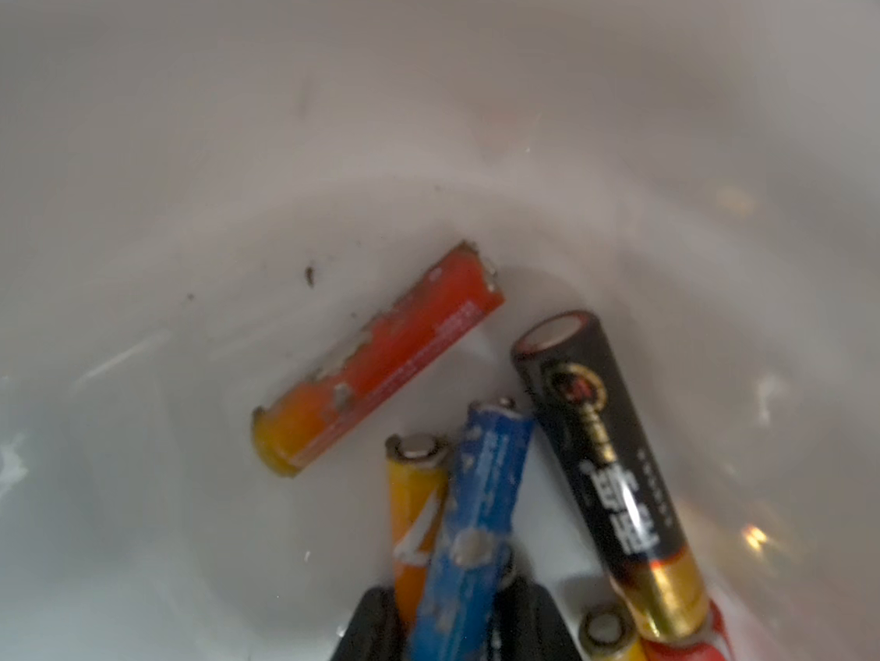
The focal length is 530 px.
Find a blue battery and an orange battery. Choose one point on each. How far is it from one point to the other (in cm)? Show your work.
Blue battery: pixel (448, 633), depth ≈ 7.7 cm
Orange battery: pixel (448, 301), depth ≈ 8.0 cm
Difference across the image ≈ 4.5 cm
Depth difference = 8.0 - 7.7 = 0.3 cm
Total distance = √(difference across the image² + depth difference²) = √(4.5² + 0.3²) = 4.5 cm
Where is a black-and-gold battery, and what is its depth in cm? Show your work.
Position in the image: (563, 353)
Opposite edges: (547, 319), (677, 640)
Apparent span = √((677 - 547)² + (640 - 319)²) = 346 px
Real span ≈ 5.1 cm
Depth = focal length × real span / apparent span = 530 × 5.1 / 346 = 7.8 cm
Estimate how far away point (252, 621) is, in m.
0.10
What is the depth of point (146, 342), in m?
0.09
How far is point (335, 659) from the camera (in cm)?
7.5
